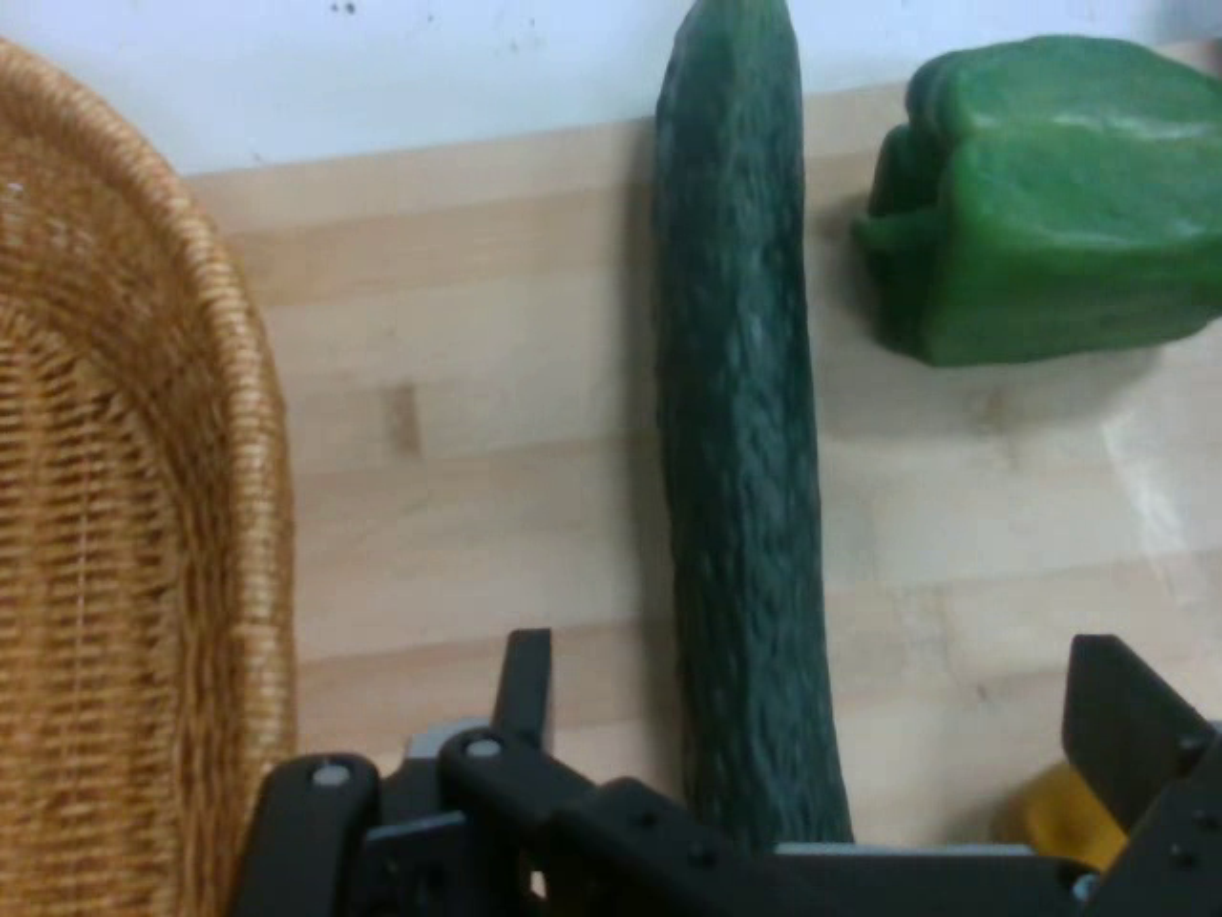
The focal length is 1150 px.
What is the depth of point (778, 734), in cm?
22.9
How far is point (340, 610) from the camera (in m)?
0.278
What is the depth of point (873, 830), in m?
0.258
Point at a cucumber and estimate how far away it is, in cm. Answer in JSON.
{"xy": [736, 386], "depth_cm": 25.0}
